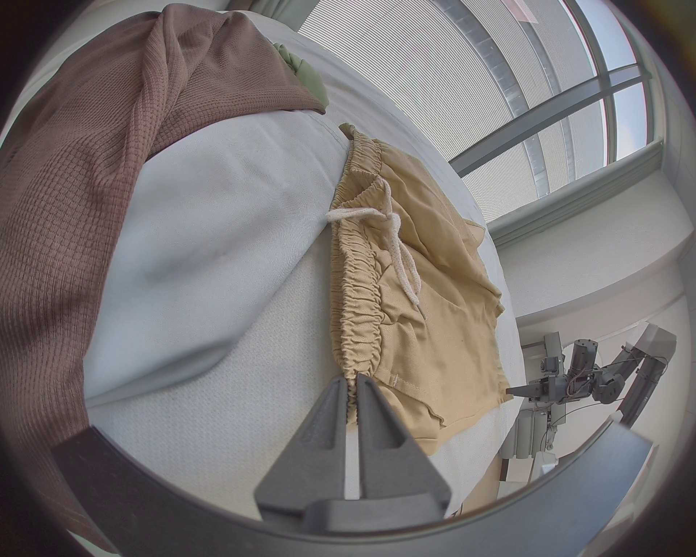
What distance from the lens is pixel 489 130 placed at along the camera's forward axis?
89.2 cm

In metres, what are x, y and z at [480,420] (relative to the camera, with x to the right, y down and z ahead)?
(0.205, 0.219, 0.208)

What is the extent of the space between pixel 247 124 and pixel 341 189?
8.1cm

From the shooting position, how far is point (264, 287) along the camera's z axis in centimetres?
9.3

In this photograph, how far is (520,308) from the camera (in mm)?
1417

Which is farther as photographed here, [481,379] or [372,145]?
[481,379]

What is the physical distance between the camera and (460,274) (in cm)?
22.9

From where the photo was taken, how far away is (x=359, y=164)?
0.147 metres

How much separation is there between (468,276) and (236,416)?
0.283 m

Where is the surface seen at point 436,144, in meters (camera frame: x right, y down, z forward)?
(0.630, -0.952, 1.075)

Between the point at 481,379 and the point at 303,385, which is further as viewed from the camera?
the point at 481,379

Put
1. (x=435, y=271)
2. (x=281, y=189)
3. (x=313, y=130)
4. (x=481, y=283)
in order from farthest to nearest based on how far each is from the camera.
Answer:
(x=481, y=283) → (x=435, y=271) → (x=313, y=130) → (x=281, y=189)

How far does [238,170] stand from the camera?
76 mm

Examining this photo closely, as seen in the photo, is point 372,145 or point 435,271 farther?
point 435,271

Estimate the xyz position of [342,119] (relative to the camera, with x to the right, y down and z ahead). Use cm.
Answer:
(-0.9, -24.3, 23.3)

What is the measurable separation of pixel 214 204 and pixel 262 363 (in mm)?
80

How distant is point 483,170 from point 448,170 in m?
0.621

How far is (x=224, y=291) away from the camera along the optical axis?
0.242 ft

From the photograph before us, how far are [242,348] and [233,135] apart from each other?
0.358 ft

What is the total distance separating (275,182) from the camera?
9.5 centimetres

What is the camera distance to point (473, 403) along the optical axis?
19.9 centimetres

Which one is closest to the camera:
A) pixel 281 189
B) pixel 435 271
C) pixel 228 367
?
pixel 228 367

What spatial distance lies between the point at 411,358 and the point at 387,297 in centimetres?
4.3
